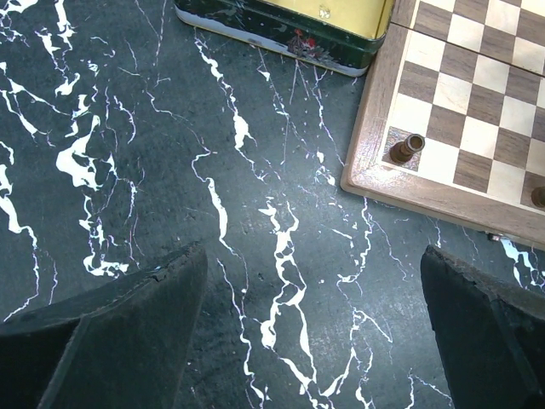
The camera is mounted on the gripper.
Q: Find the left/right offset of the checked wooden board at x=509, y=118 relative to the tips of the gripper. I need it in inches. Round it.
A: Right 6 in
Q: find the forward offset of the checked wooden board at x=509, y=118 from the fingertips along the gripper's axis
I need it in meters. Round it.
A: 0.17 m
